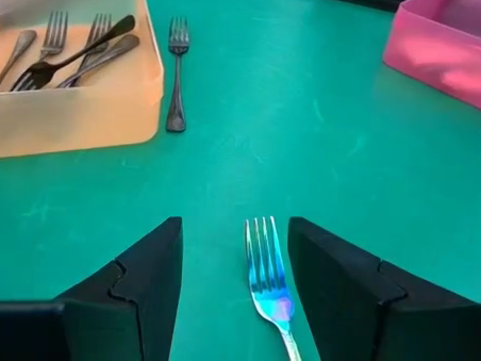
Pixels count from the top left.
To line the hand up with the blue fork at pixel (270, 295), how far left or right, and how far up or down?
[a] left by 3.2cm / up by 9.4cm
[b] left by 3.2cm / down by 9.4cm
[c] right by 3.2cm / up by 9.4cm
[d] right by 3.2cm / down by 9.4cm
[d] right by 3.2cm / down by 9.4cm
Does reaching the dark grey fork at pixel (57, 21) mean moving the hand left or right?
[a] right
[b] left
[b] left
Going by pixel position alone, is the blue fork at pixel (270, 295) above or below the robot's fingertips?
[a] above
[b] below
[b] below
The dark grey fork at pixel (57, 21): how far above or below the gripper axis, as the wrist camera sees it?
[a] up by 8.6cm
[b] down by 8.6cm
[a] up by 8.6cm
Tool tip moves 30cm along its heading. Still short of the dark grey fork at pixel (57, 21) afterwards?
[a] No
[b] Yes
[b] Yes
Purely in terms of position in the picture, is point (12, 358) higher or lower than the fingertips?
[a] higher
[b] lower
[b] lower
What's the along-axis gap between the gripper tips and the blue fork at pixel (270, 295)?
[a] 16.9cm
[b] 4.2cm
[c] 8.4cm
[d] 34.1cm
[c] 8.4cm
